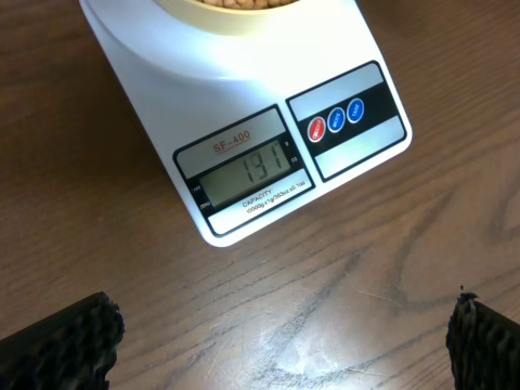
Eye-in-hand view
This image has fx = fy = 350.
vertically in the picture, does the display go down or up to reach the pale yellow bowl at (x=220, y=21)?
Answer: up
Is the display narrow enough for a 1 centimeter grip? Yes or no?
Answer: no
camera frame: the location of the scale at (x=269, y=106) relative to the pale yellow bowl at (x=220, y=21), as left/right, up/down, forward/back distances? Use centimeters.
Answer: right by 1.8 centimeters, down by 2.4 centimeters, forward by 5.4 centimeters
